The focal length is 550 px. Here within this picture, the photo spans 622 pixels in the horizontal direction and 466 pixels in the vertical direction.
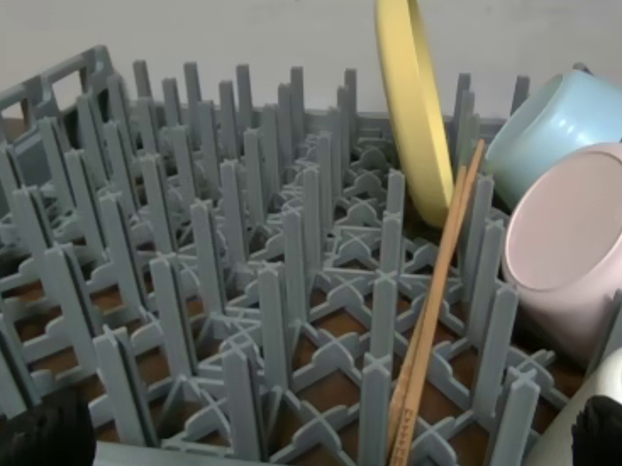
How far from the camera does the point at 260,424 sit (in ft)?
0.762

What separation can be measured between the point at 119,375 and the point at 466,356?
0.190 metres

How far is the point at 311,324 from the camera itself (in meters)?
0.345

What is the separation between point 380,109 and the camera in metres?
0.592

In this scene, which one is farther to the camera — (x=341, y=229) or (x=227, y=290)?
(x=341, y=229)

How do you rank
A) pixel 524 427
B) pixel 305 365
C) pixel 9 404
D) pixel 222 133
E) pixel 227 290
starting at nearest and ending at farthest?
pixel 524 427 → pixel 9 404 → pixel 305 365 → pixel 227 290 → pixel 222 133

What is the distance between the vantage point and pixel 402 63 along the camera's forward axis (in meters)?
0.298

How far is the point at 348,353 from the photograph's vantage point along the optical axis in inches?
11.99

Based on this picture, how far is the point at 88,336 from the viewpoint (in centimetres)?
29.5

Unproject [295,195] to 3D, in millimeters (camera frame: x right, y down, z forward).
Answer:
(-12, -32, 469)

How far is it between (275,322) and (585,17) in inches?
17.57

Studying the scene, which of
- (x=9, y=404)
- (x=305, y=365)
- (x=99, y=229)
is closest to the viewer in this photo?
(x=9, y=404)

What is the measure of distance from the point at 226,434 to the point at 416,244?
19.7cm

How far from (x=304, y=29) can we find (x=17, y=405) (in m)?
0.445

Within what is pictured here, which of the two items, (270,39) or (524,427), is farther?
(270,39)

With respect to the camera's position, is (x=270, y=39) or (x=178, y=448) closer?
(x=178, y=448)

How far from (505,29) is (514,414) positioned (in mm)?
441

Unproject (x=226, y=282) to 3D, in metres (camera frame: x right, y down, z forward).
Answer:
(-0.056, 0.033, 0.373)

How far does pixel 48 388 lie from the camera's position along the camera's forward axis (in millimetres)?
302

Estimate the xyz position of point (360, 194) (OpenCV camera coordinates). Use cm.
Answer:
(4.3, -3.4, 47.4)

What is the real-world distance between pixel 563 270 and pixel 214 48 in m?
0.457

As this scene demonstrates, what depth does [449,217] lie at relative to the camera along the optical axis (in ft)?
1.069

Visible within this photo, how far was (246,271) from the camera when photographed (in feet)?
1.248
